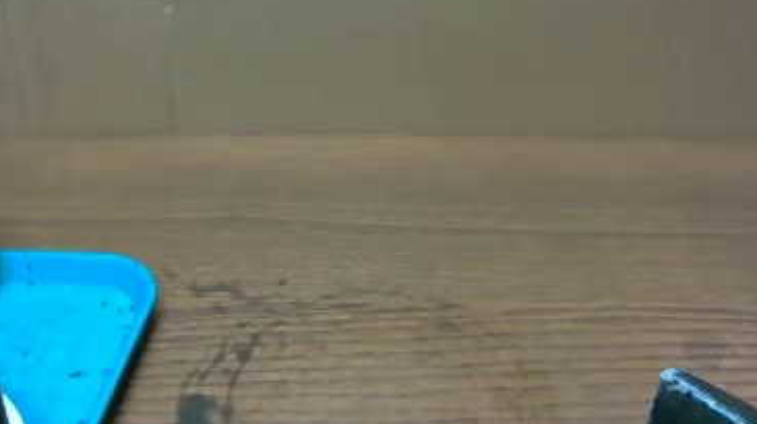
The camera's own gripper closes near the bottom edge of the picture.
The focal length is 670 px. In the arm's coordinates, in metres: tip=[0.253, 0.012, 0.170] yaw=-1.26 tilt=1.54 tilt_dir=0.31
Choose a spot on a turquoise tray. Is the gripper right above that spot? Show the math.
Turquoise tray: at (46, 323)
Going straight down, the gripper lands: below the picture
Gap right in the picture ≈ -0.166 m
Gap up in the picture ≈ 0.233 m
Picture right, in the arm's axes = (cos(yaw), sin(yaw)) = (cos(-1.26), sin(-1.26)) = (0.306, -0.952)
Picture up, in the arm's axes = (-sin(yaw), cos(yaw)) = (0.952, 0.306)
Move = gap right * picture right + gap up * picture up = -0.166 * (0.306, -0.952) + 0.233 * (0.952, 0.306) = (0.171, 0.229) m
Goal = tip + move = (0.253, 0.012) + (0.171, 0.229) = (0.424, 0.241) m
Length of the move = sqrt(0.171^2 + 0.229^2) = 0.286 m
Lined up (within 0.02 m)? 0.286 >= 0.02, so no
